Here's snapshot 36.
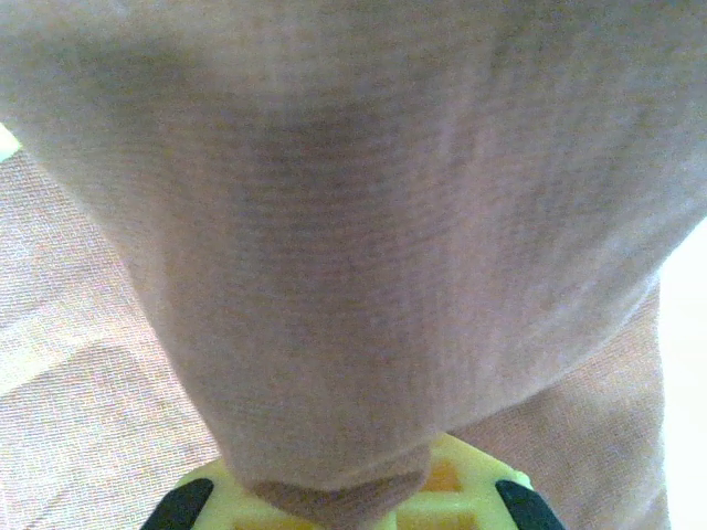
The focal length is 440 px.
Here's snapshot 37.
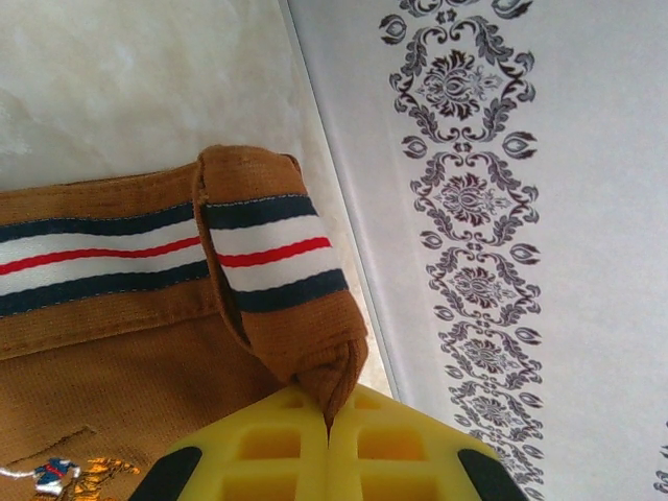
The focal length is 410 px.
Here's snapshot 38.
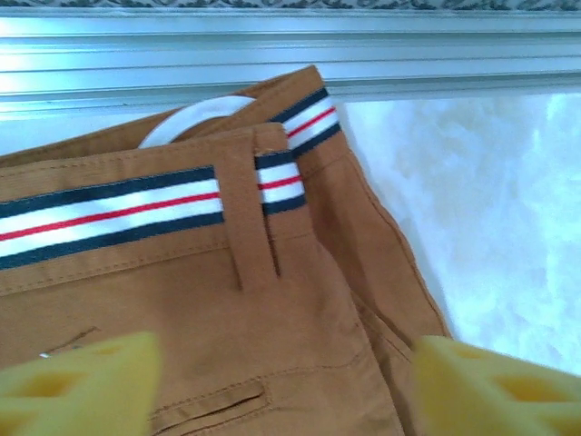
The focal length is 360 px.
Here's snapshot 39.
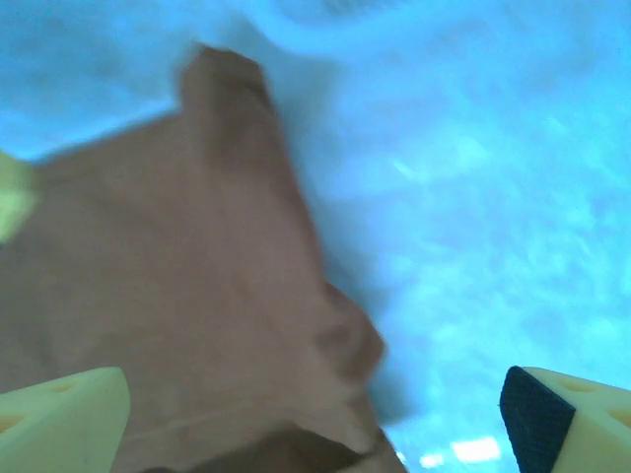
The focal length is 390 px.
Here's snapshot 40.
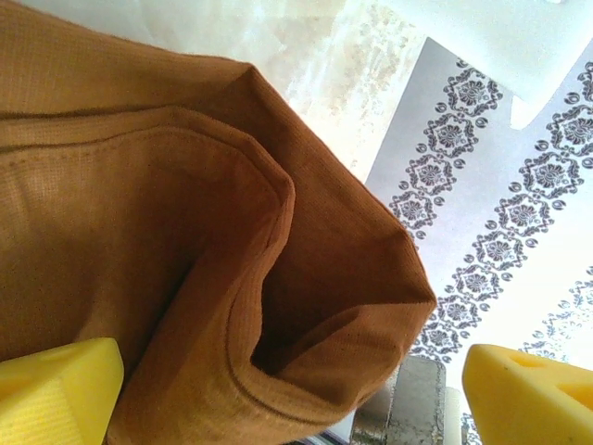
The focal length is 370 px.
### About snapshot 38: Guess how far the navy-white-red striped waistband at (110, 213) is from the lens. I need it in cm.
Estimated at 13 cm.

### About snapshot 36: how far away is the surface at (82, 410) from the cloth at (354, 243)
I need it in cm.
11 cm or so.

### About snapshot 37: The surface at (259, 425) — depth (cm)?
The camera is 7 cm from the surface at (259, 425).

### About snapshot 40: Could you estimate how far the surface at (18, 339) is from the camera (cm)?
Roughly 9 cm.

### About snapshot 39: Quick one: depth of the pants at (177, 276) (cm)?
29 cm or so.

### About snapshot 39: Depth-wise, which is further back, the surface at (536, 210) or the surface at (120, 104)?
The farther one is the surface at (120, 104).

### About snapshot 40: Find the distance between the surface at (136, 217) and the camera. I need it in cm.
About 11 cm from the camera.

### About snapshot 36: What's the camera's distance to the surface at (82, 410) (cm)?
Approximately 12 cm.

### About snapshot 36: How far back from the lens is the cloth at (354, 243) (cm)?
That's 7 cm.

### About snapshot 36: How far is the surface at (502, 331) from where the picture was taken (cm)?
Somewhere near 8 cm.

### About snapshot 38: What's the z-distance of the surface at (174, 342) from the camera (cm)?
About 14 cm.

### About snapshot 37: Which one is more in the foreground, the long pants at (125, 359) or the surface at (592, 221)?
Going with the long pants at (125, 359).

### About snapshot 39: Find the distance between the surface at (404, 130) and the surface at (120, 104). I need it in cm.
That's roughly 22 cm.

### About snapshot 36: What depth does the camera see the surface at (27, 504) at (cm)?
Somewhere near 13 cm.

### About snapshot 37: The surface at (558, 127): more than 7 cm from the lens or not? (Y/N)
Y

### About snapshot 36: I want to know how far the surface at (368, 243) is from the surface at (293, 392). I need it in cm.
That's roughly 3 cm.

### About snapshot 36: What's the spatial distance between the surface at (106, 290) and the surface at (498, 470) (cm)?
10 cm or so.

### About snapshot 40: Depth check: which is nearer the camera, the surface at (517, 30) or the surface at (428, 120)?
That would be the surface at (517, 30).

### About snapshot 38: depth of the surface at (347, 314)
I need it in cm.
16 cm, roughly.

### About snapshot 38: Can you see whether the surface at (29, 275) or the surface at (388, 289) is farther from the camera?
Looks like the surface at (388, 289).

